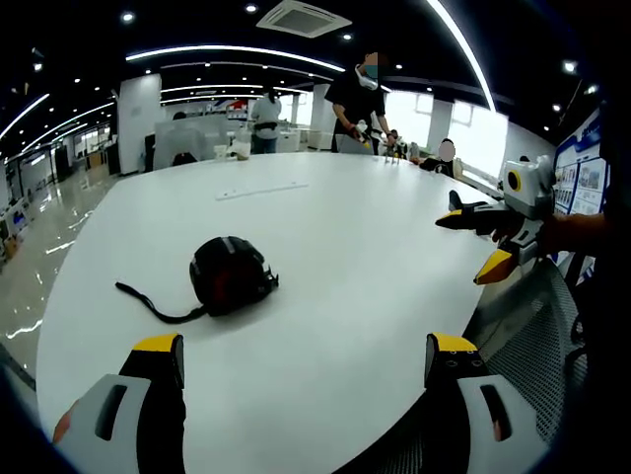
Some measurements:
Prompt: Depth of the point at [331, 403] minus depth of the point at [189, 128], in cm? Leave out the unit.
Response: -79.3

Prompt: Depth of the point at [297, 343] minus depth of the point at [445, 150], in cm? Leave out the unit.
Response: -169.7

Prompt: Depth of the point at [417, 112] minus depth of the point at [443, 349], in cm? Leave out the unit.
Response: 454.3

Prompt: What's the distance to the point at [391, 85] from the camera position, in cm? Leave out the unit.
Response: 474.8

